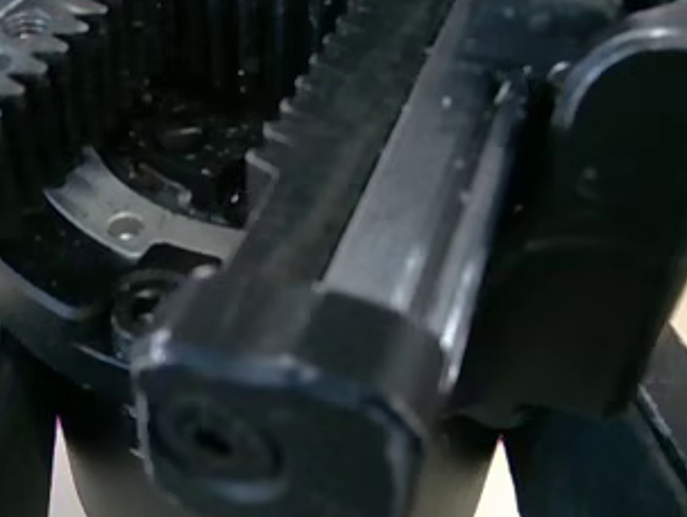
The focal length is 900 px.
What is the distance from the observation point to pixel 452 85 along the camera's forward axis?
5.6 centimetres

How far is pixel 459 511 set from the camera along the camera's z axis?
0.088 metres

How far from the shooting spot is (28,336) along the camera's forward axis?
0.214 feet

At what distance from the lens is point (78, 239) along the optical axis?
62 millimetres

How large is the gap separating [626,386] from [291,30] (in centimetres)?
3.5

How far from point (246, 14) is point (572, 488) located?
4.7 cm

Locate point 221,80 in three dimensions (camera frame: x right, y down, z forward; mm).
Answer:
(-10, -15, 72)

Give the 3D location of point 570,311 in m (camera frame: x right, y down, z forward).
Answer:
(0.014, 0.003, 0.059)

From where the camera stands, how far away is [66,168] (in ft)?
0.208

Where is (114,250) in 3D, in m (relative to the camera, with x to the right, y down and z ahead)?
(-0.016, -0.001, 0.060)

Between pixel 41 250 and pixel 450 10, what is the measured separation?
0.108ft

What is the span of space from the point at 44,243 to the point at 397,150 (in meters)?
0.027

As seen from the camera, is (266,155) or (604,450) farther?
(604,450)

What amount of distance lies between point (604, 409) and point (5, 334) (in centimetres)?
4.6

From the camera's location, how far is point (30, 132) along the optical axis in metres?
0.057

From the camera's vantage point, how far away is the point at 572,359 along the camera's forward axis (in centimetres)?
6.1

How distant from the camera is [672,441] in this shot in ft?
0.229

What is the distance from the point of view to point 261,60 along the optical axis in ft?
0.234
